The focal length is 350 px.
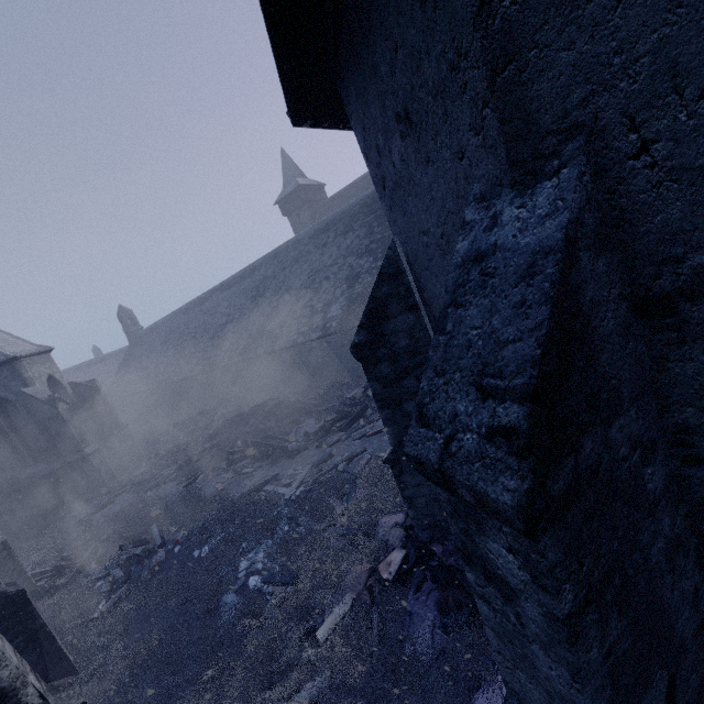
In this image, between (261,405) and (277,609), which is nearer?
(277,609)

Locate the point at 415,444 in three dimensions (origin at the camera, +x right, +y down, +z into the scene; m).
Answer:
(0.32, 0.46, 1.76)

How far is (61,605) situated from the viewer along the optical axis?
923cm

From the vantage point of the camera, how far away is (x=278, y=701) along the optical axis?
471 centimetres

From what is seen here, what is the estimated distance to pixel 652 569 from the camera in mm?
1671

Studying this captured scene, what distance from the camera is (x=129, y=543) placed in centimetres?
996

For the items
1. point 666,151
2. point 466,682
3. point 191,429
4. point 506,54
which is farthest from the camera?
point 191,429

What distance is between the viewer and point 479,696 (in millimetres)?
3816

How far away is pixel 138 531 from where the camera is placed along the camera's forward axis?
36.1ft

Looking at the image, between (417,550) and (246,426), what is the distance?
13013 millimetres

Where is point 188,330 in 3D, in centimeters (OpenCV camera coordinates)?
(-1515, -199, 3266)

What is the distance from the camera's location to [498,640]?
1.95m

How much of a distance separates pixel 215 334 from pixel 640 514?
28842 mm

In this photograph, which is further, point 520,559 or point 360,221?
point 360,221

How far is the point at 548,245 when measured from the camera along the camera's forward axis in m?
1.44

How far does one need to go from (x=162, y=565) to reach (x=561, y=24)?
12.2 metres

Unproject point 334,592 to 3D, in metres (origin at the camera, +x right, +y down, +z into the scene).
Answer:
(-0.29, 4.16, 6.09)

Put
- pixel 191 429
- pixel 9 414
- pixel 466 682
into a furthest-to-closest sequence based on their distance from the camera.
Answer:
pixel 191 429
pixel 9 414
pixel 466 682

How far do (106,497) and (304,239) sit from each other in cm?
1821

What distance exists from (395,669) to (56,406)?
1810 cm

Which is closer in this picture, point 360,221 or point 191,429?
point 360,221

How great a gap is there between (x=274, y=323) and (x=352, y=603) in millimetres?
17879

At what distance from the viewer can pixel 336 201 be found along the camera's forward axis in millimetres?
35719
